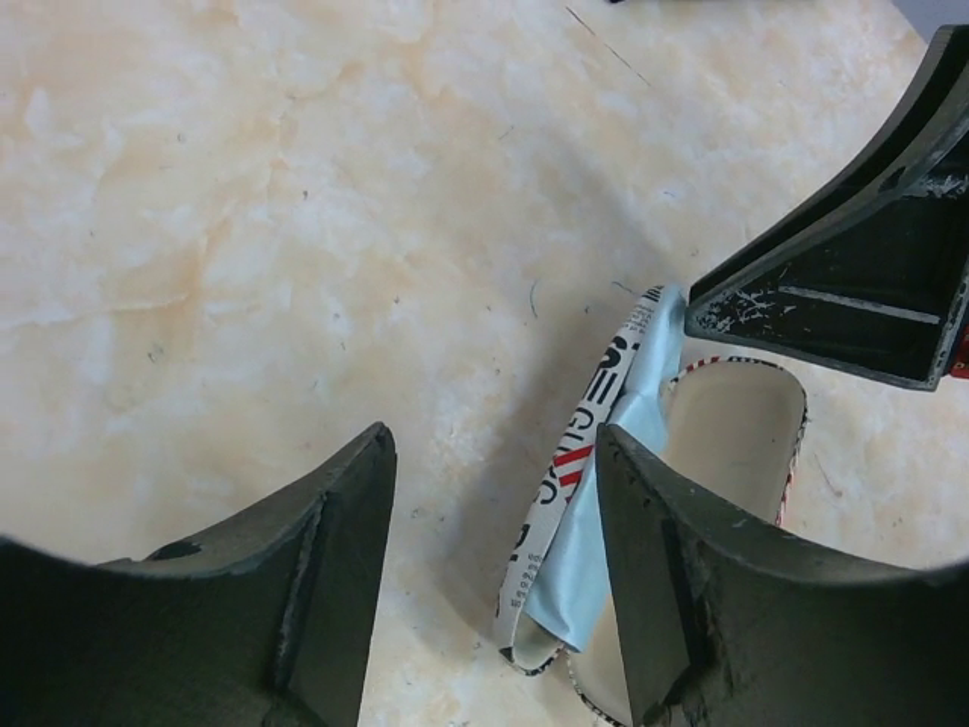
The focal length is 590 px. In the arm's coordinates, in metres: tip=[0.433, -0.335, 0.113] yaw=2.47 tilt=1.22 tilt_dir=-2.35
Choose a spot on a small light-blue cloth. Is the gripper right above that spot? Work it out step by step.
Small light-blue cloth: at (570, 591)
Going straight down, the gripper lands at: (428, 486)
Gap right in the picture ≈ 0.038 m
Gap up in the picture ≈ -0.037 m
Picture right, in the arm's axes = (cos(yaw), sin(yaw)) = (cos(2.47), sin(2.47)) = (-0.783, 0.622)
Picture up, in the arm's axes = (-sin(yaw), cos(yaw)) = (-0.622, -0.783)
Move = gap right × picture right + gap up × picture up = 0.038 × (-0.783, 0.622) + (-0.037) × (-0.622, -0.783) = (-0.007, 0.053) m
New position = tip + move = (0.433, -0.335) + (-0.007, 0.053) = (0.426, -0.282) m
Distance to move = √((-0.007)² + 0.053²) = 0.053 m
Lined up (within 0.02 m)? 0.053 ≥ 0.02, so no
